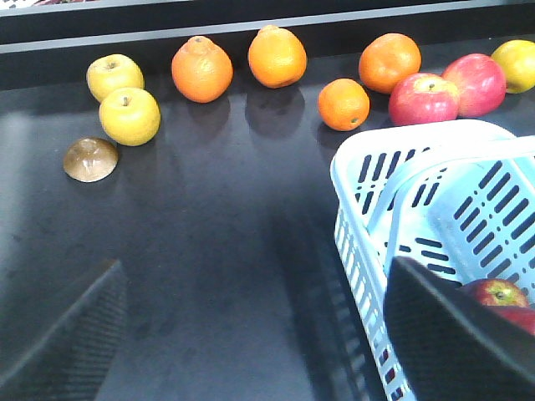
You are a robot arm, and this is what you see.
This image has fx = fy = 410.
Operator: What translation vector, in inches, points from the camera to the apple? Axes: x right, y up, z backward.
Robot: [12.2, 5.9, -23.3]
